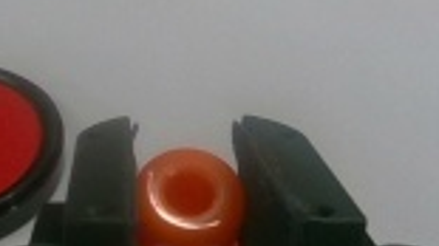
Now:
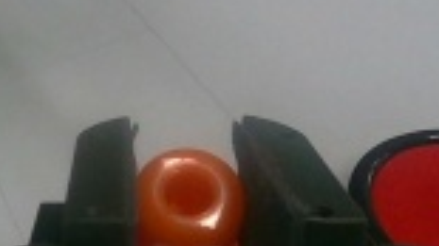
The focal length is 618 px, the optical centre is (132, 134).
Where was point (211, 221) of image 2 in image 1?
moved
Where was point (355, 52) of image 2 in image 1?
out of view
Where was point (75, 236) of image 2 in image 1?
on the gripper
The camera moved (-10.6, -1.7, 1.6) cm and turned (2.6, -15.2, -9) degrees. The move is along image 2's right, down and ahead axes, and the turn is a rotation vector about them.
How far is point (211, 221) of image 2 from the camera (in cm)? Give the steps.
Same point in image 1: it moved, so can't triangulate
Estimated depth ≈ 9.1 cm
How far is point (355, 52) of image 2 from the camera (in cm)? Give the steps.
Same point in image 1: out of view, so can't triangulate
Estimated depth ≈ 26.4 cm
